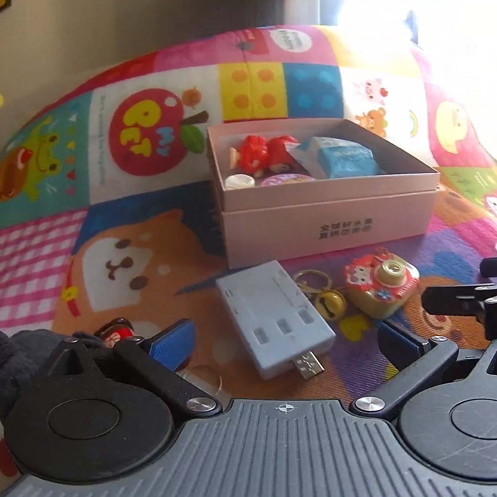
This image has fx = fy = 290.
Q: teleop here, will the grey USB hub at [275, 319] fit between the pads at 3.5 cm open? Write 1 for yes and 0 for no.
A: 0
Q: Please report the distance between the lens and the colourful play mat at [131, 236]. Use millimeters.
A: 262 mm, roughly.
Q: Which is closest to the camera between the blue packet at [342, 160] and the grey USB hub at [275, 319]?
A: The grey USB hub is closer to the camera.
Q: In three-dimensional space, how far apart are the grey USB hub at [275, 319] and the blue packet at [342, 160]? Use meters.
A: They're about 0.183 m apart.
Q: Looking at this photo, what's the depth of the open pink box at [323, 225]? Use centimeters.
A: It's roughly 22.4 cm from the lens.
